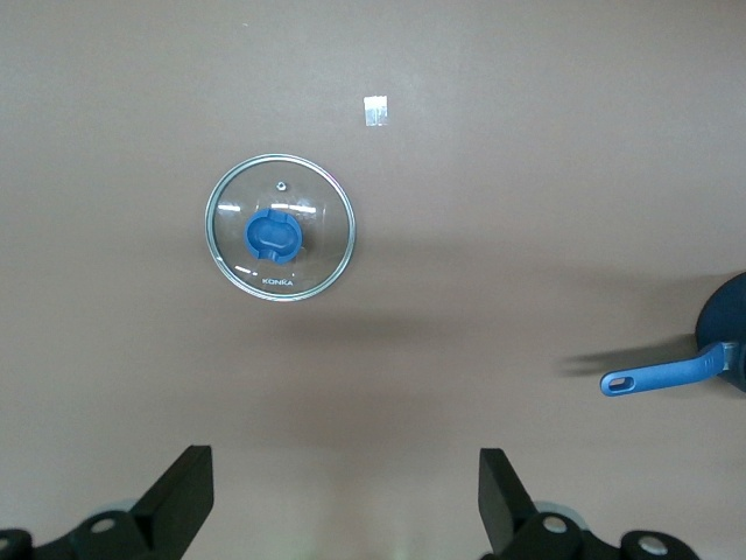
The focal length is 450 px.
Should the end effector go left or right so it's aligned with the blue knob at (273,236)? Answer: Left.
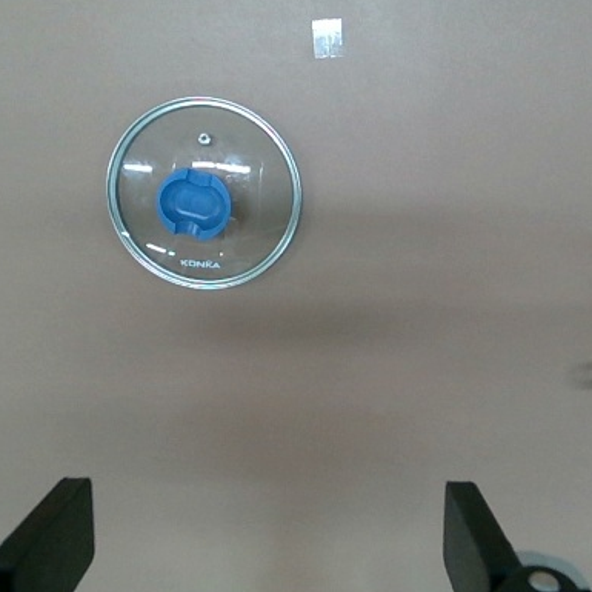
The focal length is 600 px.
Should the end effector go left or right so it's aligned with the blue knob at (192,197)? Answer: Left.
